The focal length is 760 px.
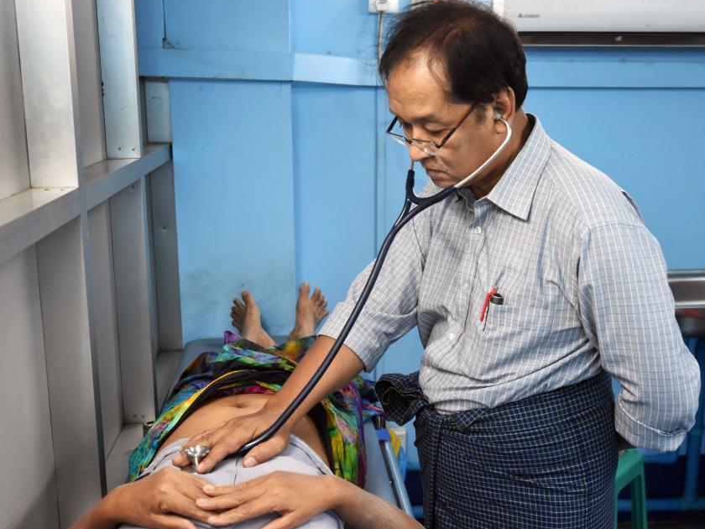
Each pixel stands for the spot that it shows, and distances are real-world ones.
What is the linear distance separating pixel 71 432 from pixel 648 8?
1.92 meters

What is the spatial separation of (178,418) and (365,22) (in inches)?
54.3

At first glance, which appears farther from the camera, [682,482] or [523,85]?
[682,482]

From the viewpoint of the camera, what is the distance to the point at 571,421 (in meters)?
1.23

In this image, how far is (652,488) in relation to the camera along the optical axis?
8.72 ft

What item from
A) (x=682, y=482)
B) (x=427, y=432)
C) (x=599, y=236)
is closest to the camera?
(x=599, y=236)

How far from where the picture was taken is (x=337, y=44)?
229 centimetres

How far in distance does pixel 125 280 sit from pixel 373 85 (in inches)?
37.7

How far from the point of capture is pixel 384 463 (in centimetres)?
172

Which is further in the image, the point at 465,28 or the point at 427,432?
the point at 427,432

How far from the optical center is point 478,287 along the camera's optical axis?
123 cm

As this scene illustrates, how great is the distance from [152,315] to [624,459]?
135 cm

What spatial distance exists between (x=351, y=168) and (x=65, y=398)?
122 cm

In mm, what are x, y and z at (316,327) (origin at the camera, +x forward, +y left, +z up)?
(2302, 109, -190)

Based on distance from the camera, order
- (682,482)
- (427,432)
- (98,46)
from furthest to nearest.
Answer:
(682,482)
(98,46)
(427,432)

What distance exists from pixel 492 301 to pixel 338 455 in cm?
51

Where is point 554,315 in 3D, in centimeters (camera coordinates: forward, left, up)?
(117, -31, -8)

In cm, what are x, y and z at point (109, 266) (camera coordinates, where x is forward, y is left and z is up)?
(184, 59, -1)

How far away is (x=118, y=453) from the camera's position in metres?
1.79

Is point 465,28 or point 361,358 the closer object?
point 465,28

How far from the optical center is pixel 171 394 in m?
1.74

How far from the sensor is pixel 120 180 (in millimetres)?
1585

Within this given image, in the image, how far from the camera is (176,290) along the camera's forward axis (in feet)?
7.79
